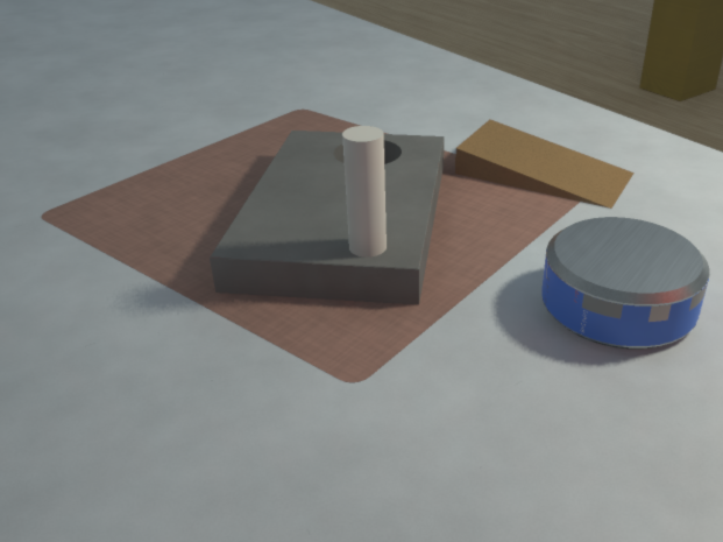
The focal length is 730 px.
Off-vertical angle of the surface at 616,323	0 deg
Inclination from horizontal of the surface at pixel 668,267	0 deg
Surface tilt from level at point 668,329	90 deg
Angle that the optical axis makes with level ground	33 deg
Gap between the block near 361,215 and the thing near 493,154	1 cm
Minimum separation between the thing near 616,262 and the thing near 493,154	7 cm
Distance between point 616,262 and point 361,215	14 cm
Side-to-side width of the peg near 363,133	2 cm
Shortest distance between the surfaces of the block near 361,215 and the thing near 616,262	7 cm
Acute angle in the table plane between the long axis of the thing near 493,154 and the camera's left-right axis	31 deg
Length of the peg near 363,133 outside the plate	7 cm
